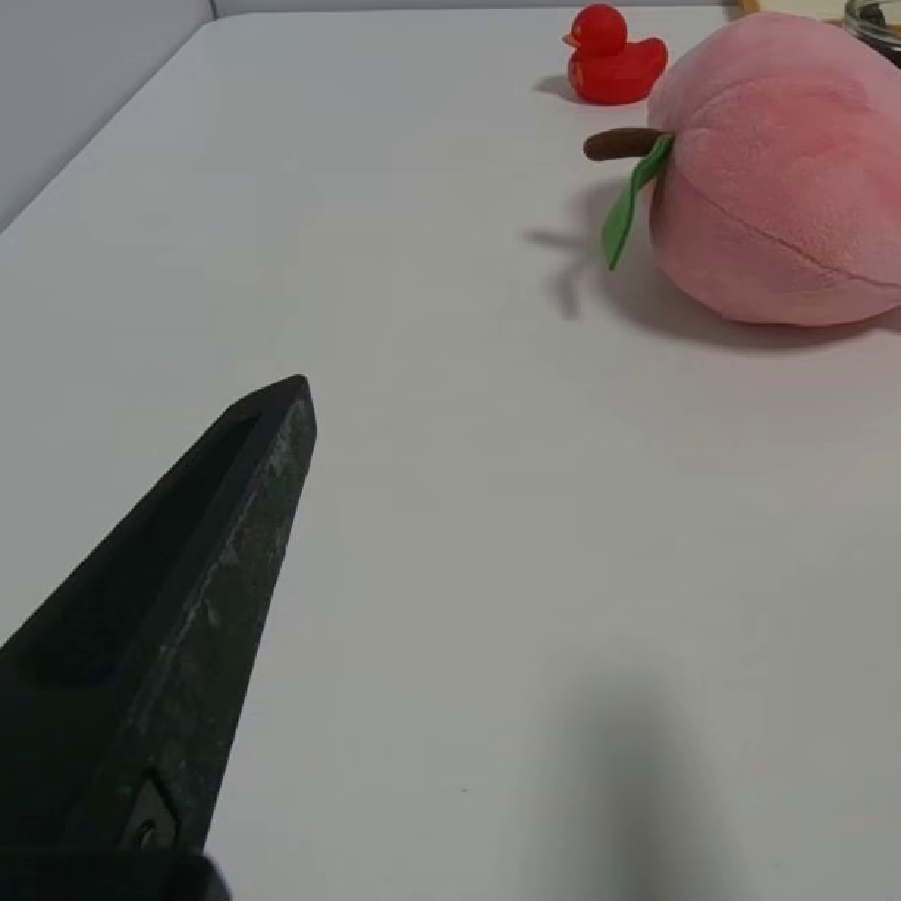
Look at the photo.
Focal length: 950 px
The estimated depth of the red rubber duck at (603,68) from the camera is eighteen inches.
